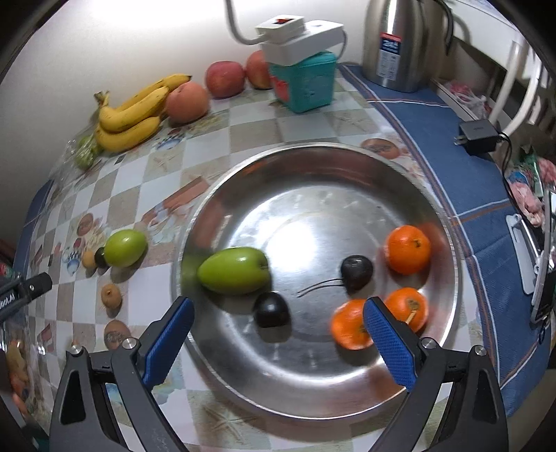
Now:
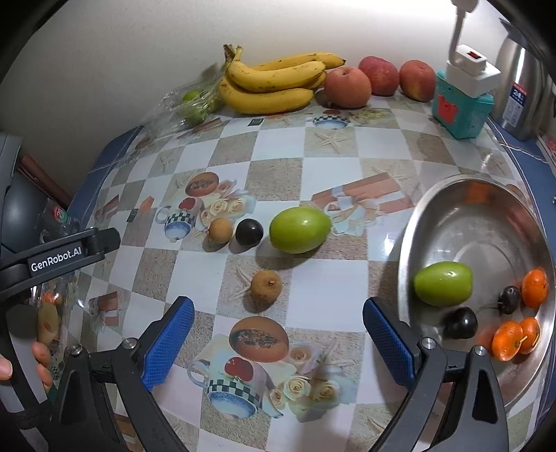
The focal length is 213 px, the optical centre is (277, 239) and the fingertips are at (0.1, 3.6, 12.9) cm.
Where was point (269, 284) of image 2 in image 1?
[107, 293]
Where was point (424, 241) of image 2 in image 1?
[219, 231]
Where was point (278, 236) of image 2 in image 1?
[107, 257]
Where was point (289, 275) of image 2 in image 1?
[127, 285]
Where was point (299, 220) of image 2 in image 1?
[115, 242]
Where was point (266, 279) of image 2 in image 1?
[105, 290]
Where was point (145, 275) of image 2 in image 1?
[61, 305]
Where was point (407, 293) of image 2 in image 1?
[181, 286]
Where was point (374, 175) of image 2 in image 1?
[189, 182]
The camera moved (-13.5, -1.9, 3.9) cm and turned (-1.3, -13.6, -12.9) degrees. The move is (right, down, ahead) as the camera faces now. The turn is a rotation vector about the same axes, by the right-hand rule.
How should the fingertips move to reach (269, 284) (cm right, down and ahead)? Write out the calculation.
In image 1: (107, 293)
Lens distortion: too large to triangulate
Depth ≈ 16.4 cm
Right of the camera = (x - centre x) · depth / focal length = (269 - 277) · 16.4 / 213 = -0.6 cm
Down from the camera = (y - centre y) · depth / focal length = (284 - 239) · 16.4 / 213 = 3.5 cm
Offset = (right, down, depth) - fingertips = (-0.6, 3.5, 16.4) - (0.1, 3.6, 12.9) = (-0.7, -0.1, 3.5) cm
Between the fingers? no
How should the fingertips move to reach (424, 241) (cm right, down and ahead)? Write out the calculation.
In image 1: (219, 231)
Lens distortion: too large to triangulate
Depth ≈ 15.5 cm
Right of the camera ≈ 13.0 cm
Down from the camera ≈ 0.2 cm
Offset = (right, down, depth) - fingertips = (13.0, 0.2, 15.5) - (0.1, 3.6, 12.9) = (12.9, -3.4, 2.6) cm
Between the fingers? no
